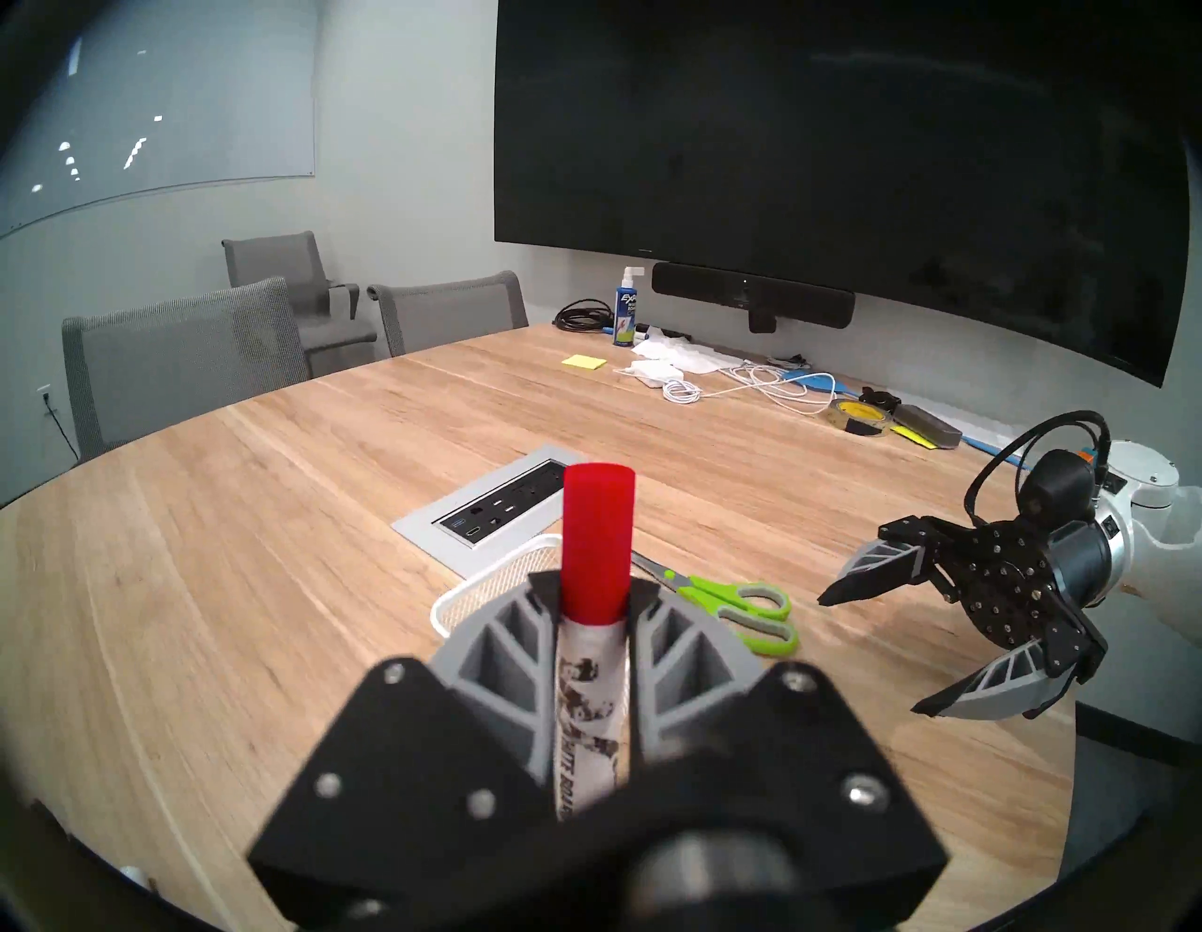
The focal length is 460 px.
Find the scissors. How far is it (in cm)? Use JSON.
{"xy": [724, 600], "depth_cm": 37.8}
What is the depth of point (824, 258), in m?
0.883
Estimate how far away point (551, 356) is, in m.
1.003
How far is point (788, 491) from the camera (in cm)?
56.5
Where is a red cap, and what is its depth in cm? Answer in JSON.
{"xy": [598, 490], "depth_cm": 9.8}
